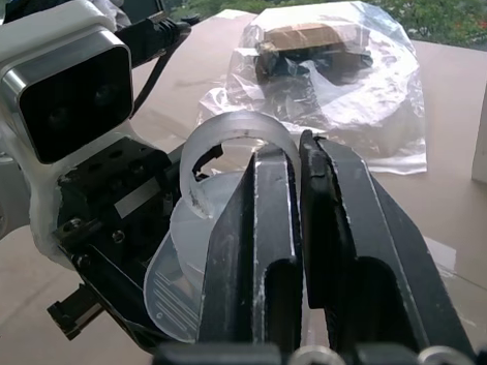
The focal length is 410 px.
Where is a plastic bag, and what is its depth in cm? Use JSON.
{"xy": [331, 69], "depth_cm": 48.6}
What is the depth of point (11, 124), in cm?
13.9
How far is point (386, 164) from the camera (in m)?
0.39
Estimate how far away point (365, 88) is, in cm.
44.7
